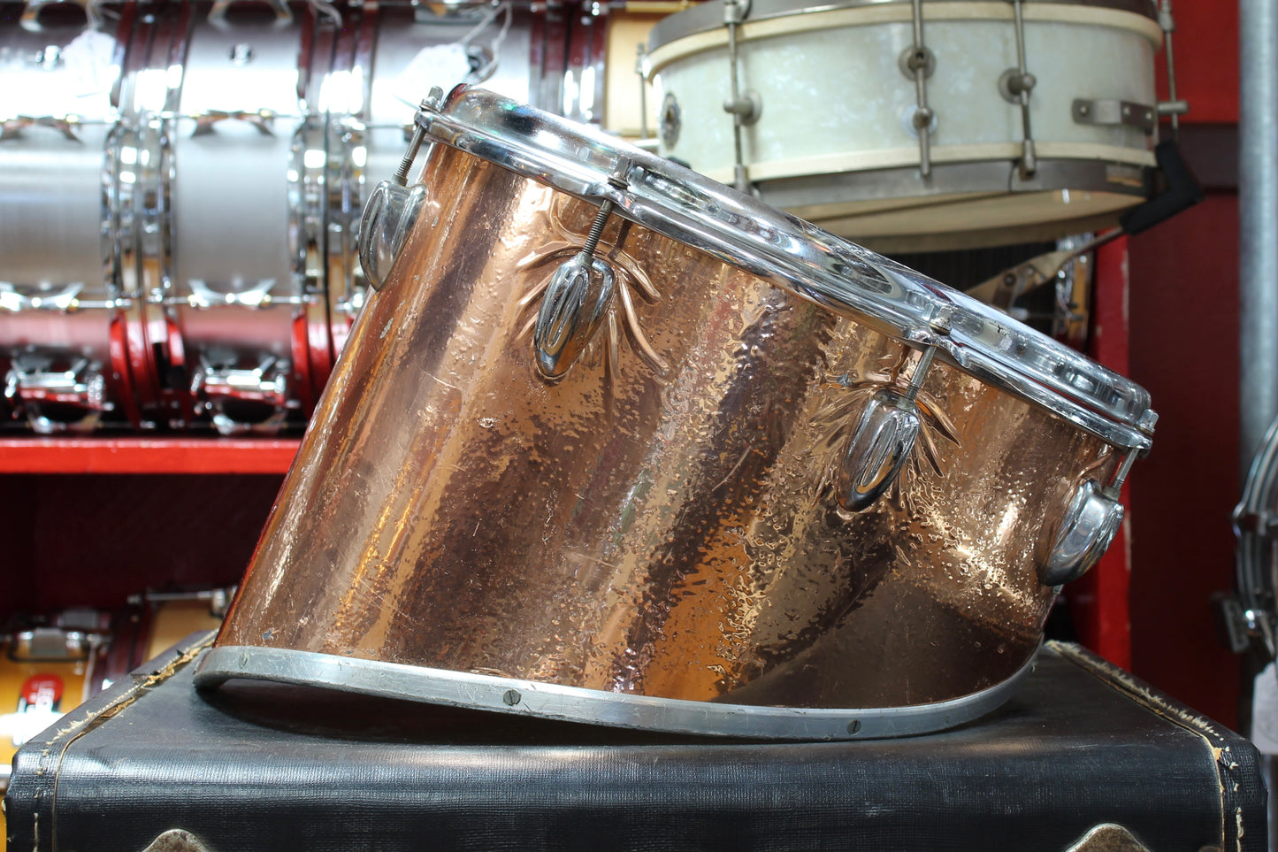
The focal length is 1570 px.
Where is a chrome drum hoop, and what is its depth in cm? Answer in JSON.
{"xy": [597, 702], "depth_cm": 72.5}
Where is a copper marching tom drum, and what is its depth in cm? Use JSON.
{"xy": [672, 464], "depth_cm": 72.4}
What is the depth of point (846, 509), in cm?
73.0
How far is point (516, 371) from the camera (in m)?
0.73
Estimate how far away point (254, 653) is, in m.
0.76
